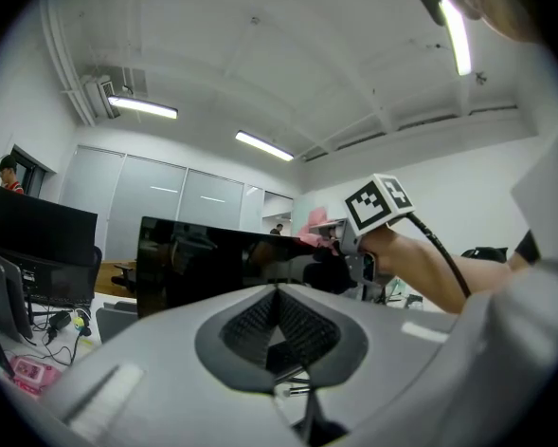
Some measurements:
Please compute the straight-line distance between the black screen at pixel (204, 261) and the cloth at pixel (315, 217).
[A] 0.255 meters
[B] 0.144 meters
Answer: A
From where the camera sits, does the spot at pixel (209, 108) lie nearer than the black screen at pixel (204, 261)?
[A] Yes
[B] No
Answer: B
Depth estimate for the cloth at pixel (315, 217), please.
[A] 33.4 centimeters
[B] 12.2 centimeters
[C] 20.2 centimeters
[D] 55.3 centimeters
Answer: A
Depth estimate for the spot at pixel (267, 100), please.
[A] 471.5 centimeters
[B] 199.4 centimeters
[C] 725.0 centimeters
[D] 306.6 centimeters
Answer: B
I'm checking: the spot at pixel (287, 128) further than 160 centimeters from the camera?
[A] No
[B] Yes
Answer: B
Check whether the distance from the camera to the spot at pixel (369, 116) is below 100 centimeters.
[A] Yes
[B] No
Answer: B
